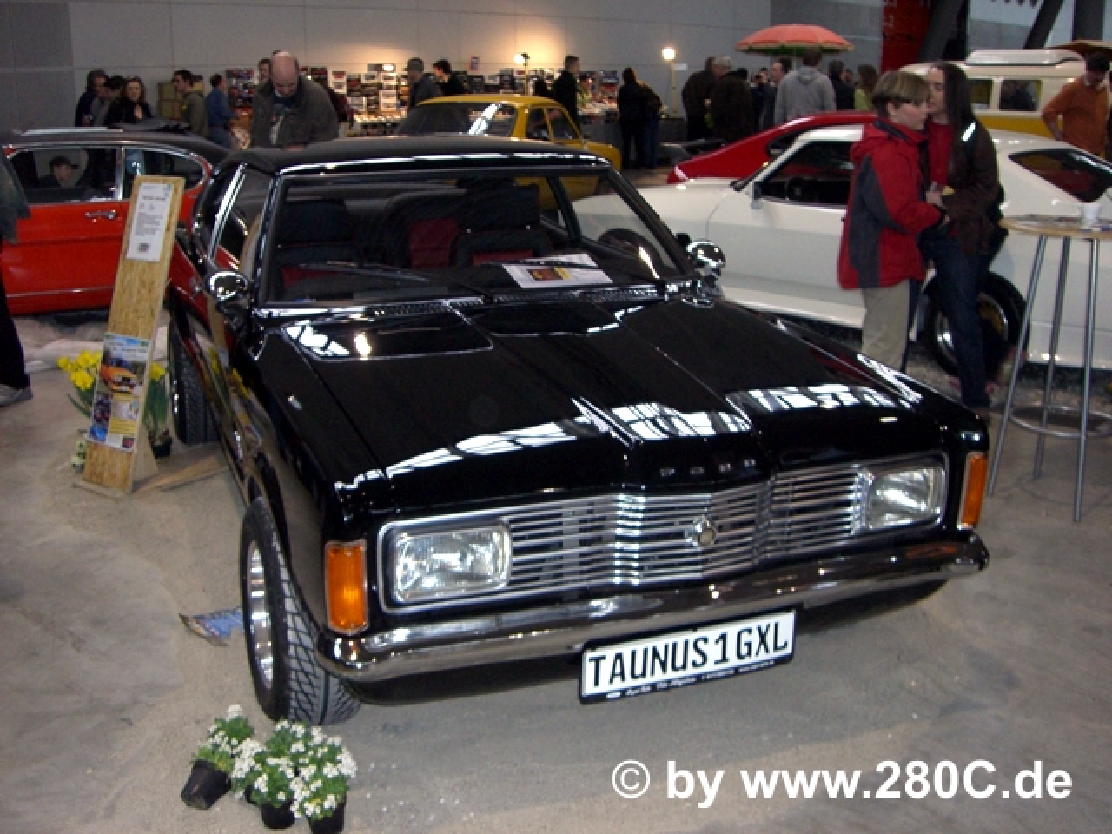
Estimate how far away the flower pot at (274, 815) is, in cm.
269.1
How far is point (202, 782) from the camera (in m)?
2.70
